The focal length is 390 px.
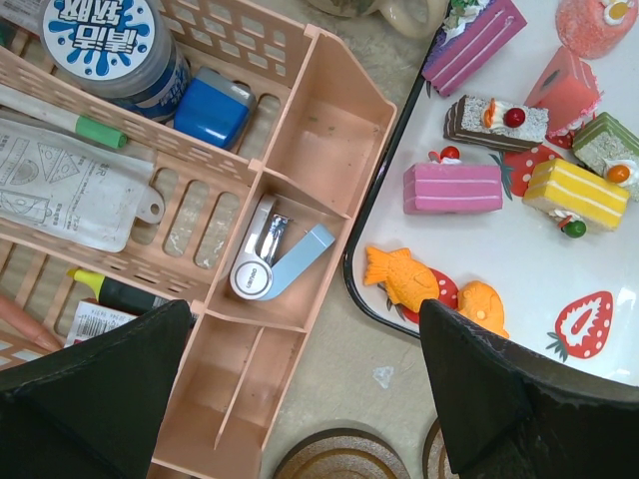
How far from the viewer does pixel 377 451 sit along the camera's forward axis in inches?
11.12

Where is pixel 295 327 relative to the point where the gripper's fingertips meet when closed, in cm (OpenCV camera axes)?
(-1.0, 2.9, 9.7)

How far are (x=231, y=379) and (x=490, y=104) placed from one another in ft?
0.872

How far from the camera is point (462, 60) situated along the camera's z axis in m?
0.282

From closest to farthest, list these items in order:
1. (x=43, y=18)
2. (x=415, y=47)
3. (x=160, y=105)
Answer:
(x=43, y=18) → (x=160, y=105) → (x=415, y=47)

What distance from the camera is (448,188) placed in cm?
27.4

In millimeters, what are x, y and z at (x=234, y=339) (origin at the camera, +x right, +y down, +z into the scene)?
(-64, 69, 276)

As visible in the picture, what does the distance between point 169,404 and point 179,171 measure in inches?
6.26

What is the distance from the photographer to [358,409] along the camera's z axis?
29.5 centimetres

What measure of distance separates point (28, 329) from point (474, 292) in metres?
0.314

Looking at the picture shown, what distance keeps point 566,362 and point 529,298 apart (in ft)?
0.198

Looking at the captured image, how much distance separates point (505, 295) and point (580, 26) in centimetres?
21.9

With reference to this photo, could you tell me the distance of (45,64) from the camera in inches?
10.78

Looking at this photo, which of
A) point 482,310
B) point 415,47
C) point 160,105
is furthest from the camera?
point 415,47

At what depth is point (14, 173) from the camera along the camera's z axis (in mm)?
241

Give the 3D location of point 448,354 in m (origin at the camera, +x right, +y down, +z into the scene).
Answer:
(0.036, 0.033, 0.113)

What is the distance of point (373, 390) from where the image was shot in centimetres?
29.7

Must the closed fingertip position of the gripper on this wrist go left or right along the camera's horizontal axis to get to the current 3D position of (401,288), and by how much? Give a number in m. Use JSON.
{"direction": "right", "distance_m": 0.064}

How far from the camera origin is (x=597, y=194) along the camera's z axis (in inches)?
11.25

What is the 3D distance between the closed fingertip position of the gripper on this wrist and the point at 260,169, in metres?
0.088

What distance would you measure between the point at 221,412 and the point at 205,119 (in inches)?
8.00

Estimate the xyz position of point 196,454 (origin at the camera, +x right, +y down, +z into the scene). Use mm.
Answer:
(-71, 116, 211)

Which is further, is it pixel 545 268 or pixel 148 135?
pixel 545 268

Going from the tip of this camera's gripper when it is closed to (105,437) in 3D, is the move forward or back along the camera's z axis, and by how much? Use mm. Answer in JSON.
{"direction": "back", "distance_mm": 59}

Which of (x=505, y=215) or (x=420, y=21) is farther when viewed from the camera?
(x=505, y=215)

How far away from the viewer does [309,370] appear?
292 millimetres

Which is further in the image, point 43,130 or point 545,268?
point 545,268
